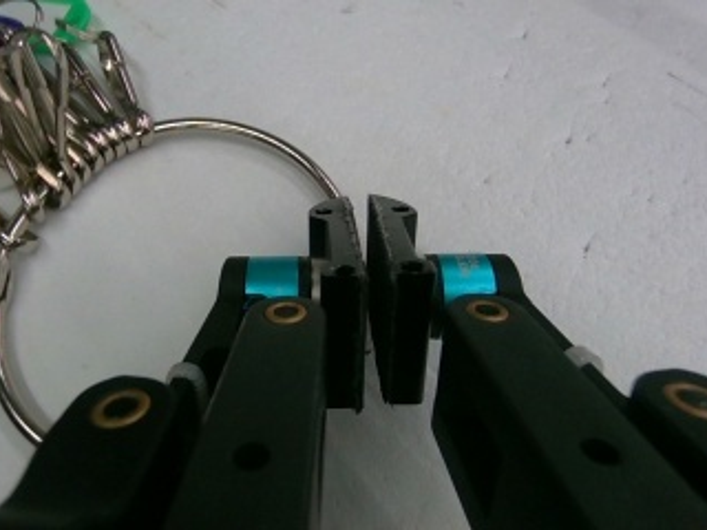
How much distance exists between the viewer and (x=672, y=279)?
11.6 centimetres

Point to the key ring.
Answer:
[129, 221]

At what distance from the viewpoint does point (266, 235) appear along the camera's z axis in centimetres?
11.6

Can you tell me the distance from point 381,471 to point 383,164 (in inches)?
2.93

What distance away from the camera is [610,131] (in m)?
0.136

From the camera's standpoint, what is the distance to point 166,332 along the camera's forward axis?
104 mm

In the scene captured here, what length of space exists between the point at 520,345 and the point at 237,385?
0.038 meters

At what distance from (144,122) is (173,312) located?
0.178 ft

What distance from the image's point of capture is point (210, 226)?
116 millimetres

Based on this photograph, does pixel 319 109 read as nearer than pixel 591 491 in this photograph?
No

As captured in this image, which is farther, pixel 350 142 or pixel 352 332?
pixel 350 142

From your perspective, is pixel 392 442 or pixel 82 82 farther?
pixel 82 82

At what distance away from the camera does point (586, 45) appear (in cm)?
15.1

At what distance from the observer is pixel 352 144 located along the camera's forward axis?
0.130 meters

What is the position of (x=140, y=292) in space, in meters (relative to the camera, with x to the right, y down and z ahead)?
(-0.049, 0.006, 0.108)

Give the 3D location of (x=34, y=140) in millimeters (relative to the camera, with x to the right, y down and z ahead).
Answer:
(-78, -31, 111)

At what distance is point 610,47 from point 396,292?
124 mm

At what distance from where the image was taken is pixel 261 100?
5.33 inches
